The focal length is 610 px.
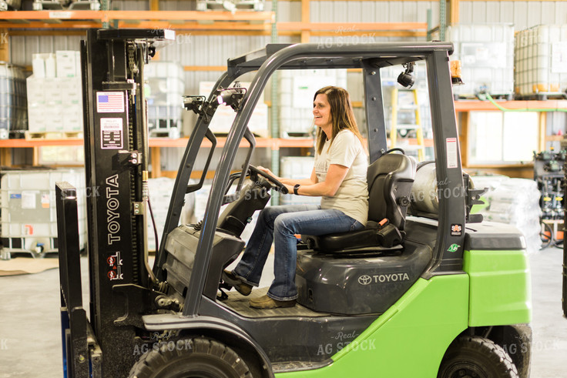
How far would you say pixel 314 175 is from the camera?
440cm

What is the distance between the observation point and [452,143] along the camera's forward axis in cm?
369

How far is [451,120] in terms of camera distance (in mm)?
3707

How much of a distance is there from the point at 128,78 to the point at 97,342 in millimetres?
1623

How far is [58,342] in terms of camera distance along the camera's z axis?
5.84 m

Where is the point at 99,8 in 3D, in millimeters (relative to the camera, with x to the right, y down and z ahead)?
(-3172, -3125, 10594)

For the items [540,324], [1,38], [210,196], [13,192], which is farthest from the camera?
[1,38]

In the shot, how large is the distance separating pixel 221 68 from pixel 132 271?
8.68 m

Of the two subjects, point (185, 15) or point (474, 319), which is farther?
point (185, 15)

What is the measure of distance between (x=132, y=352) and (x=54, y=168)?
25.6 ft

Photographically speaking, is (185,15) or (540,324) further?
(185,15)

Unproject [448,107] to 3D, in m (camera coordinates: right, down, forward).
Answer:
(1.00, -0.49, 3.71)

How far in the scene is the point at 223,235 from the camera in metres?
3.52

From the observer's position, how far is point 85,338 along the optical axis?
11.3 ft

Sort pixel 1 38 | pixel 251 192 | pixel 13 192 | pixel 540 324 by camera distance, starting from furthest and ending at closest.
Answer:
pixel 1 38 → pixel 13 192 → pixel 540 324 → pixel 251 192

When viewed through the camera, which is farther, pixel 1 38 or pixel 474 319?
pixel 1 38

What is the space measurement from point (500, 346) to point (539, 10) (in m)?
10.4

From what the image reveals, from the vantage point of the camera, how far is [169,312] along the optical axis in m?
3.65

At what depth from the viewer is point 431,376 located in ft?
12.3

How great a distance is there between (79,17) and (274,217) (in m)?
7.58

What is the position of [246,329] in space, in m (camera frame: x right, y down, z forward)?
(-0.22, 0.82, 3.57)

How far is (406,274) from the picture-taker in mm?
3786

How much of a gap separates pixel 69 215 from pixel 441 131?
87.4 inches
